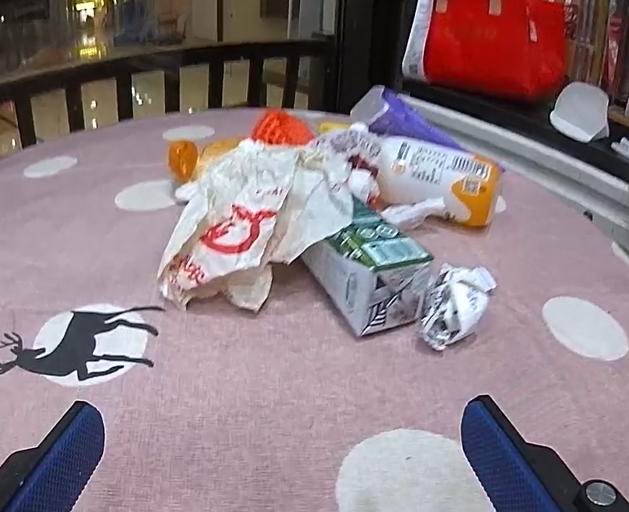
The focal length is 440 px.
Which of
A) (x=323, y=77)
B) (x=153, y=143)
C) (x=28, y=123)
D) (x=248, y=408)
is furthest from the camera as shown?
(x=323, y=77)

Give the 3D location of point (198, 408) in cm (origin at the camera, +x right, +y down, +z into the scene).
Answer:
(-5.4, 7.2, 19.6)

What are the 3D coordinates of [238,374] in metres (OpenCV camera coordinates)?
(-0.038, 0.060, 0.217)

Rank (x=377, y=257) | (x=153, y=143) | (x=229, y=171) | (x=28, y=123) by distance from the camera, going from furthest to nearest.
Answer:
1. (x=28, y=123)
2. (x=153, y=143)
3. (x=229, y=171)
4. (x=377, y=257)

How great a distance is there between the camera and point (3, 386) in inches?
7.36

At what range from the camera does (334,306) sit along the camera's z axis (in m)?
0.27

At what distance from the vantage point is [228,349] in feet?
0.76

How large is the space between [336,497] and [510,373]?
0.12m

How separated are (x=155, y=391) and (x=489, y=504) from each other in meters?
0.17

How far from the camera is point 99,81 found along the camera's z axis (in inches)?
39.87

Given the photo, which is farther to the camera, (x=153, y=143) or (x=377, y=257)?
(x=153, y=143)

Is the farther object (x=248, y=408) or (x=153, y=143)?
(x=153, y=143)

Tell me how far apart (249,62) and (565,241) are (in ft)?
3.77

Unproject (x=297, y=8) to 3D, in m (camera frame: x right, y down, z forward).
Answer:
(-0.046, -0.842, 1.337)

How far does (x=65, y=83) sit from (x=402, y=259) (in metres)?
1.09

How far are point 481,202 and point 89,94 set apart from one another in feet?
3.49

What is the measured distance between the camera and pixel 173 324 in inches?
9.65

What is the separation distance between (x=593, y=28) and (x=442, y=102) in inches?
16.95

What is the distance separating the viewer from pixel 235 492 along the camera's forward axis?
16.0 cm

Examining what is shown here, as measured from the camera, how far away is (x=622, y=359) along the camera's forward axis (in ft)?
0.78

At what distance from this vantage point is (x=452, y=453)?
18.2cm

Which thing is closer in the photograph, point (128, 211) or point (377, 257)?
point (377, 257)

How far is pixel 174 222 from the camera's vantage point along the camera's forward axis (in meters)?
0.35
